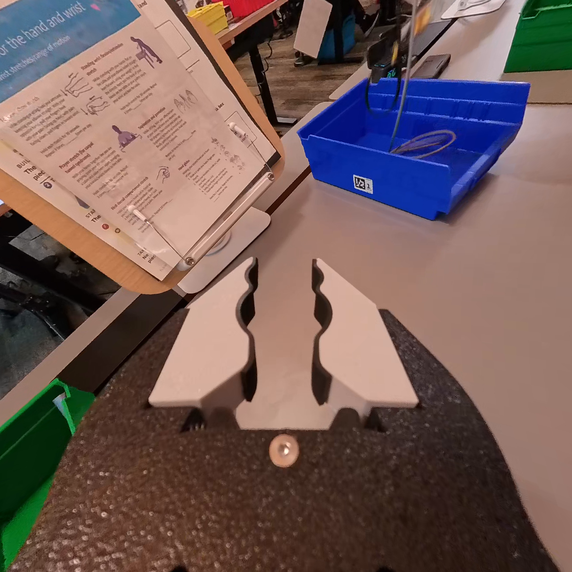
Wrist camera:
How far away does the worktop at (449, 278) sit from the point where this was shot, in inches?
13 inches
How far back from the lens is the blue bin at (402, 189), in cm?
38 centimetres
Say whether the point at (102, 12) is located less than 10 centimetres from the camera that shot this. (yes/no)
no
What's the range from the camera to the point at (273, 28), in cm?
166 centimetres
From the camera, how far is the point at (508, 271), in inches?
12 inches
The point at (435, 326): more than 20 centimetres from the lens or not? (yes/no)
yes
